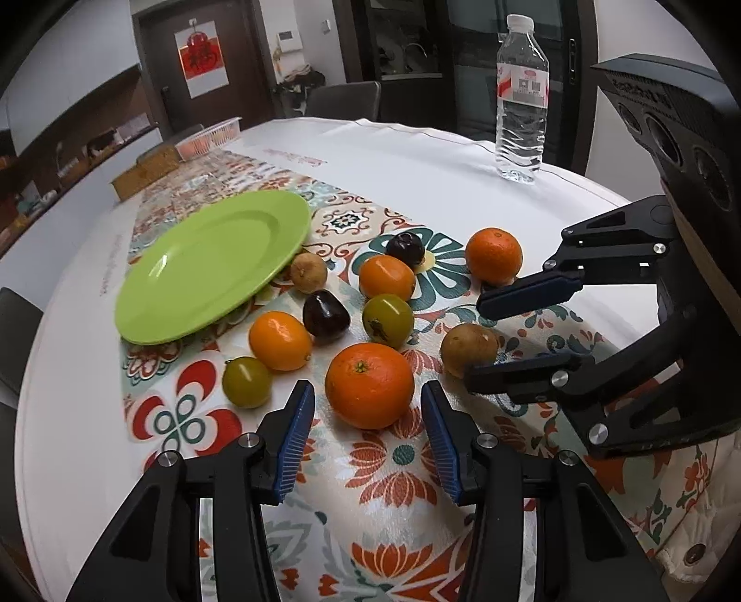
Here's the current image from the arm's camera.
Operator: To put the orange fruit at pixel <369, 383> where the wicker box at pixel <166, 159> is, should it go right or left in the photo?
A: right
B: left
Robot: B
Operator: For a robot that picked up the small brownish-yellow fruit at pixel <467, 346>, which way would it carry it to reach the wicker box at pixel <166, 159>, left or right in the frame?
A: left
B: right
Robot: A
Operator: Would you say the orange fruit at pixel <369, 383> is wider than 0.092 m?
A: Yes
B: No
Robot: B
